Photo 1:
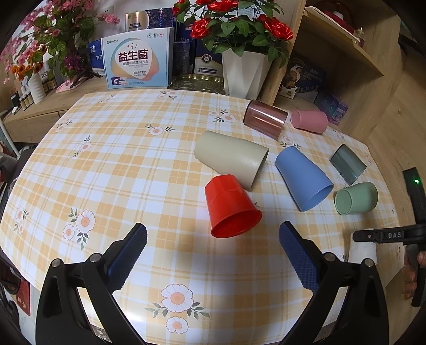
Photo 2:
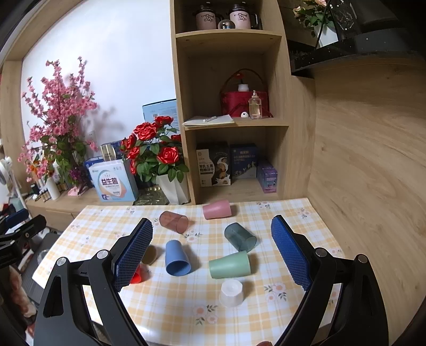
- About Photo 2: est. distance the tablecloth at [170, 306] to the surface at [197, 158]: 70.4 cm
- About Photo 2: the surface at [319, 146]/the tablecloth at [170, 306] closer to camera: The tablecloth at [170, 306]
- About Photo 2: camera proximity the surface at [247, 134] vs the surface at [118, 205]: The surface at [118, 205]
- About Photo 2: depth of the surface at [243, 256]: 38.7 cm
